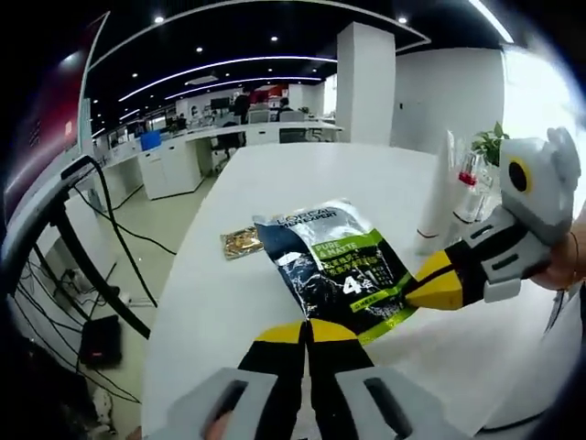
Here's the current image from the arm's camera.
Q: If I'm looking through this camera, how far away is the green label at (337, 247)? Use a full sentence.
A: The camera sees the green label at (337, 247) at a depth of 16.8 cm.
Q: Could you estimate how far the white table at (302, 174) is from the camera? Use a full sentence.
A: The estimated depth of the white table at (302, 174) from the camera is 51.7 cm.
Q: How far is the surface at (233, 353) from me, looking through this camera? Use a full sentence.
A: Seen from the camera, the surface at (233, 353) lies at a depth of 14.2 cm.
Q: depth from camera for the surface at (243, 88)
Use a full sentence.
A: The surface at (243, 88) has a depth from the camera of 420.6 cm.
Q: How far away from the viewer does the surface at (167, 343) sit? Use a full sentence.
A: Seen from the camera, the surface at (167, 343) lies at a depth of 13.7 cm.
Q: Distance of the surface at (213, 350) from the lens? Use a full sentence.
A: The camera sees the surface at (213, 350) at a depth of 14.2 cm.
